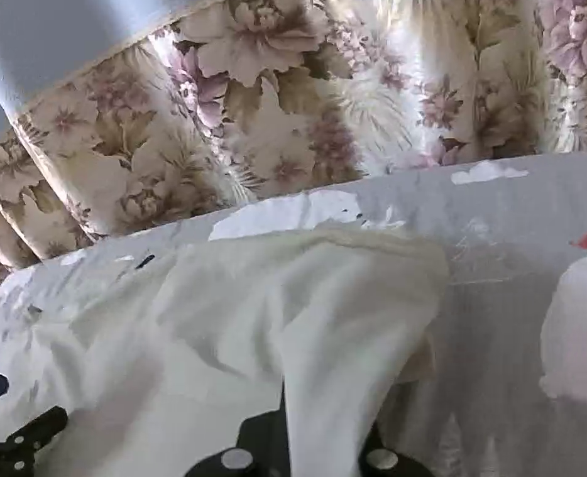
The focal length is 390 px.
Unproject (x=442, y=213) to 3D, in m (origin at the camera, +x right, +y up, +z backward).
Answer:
(0.132, 0.024, -0.328)

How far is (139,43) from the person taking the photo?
1.440ft

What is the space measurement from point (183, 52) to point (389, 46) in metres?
0.23

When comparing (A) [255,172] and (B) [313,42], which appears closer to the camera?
(B) [313,42]

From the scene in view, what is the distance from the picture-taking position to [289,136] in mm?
500

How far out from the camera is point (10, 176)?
1.805 ft

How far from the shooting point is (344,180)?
566mm

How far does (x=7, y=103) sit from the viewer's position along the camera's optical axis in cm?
41.3

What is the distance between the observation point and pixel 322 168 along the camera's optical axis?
0.55 meters

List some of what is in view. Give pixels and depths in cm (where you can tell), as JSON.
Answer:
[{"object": "cream garment", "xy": [256, 322]}, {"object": "floral curtain", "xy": [369, 90], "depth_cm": 43.9}, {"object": "bed", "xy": [526, 310], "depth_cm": 22.5}]

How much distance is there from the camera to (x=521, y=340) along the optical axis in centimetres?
21.0

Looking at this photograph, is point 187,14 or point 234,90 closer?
point 187,14

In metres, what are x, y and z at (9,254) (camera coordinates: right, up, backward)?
(-0.592, -0.014, -0.647)

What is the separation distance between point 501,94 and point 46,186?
75.7 centimetres

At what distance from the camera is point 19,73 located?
0.40 metres

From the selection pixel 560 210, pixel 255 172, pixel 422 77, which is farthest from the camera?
pixel 255 172

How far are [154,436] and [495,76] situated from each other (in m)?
0.53

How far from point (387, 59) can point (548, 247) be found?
0.26 meters
